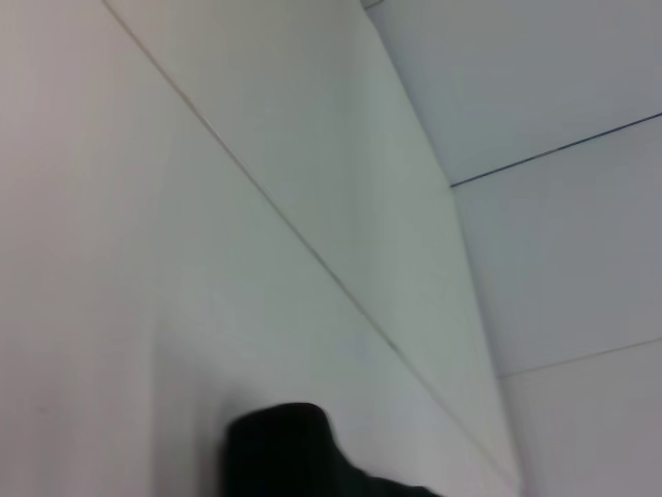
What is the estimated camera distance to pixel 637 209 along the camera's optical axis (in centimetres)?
91.8

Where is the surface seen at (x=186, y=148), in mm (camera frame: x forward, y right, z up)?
(301, -65, 49)

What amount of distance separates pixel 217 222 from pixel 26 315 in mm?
132

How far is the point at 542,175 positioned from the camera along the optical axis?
1020mm

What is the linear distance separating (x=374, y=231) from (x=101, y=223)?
368 millimetres

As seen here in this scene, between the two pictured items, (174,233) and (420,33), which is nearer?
(174,233)

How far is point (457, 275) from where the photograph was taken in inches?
35.13

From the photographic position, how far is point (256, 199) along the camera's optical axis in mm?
357

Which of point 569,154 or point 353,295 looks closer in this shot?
point 353,295

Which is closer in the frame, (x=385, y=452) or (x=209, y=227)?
(x=209, y=227)

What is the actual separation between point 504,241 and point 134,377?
2.809 ft

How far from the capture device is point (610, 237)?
91.6 centimetres

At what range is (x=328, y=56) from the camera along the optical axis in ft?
2.005

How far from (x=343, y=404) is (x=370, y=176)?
294mm

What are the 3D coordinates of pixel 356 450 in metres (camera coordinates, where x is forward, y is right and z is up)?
(0.375, 0.019, -0.118)

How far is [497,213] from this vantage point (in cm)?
102.9

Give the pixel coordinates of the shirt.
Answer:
(284,450)

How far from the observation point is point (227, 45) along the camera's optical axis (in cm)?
38.8
